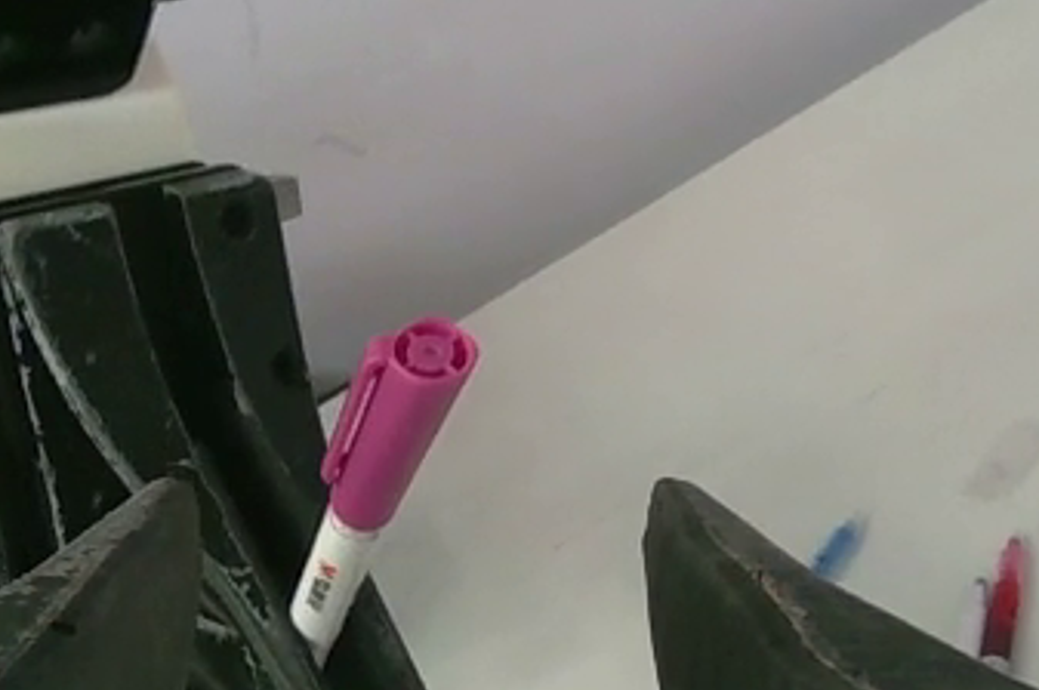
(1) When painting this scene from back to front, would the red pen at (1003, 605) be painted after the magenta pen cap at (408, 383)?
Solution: no
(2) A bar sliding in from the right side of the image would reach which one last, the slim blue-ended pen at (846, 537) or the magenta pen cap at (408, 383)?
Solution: the magenta pen cap
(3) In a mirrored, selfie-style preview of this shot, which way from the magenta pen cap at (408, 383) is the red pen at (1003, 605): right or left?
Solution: left
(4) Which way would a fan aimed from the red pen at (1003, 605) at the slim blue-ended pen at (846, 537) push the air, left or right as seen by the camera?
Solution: left
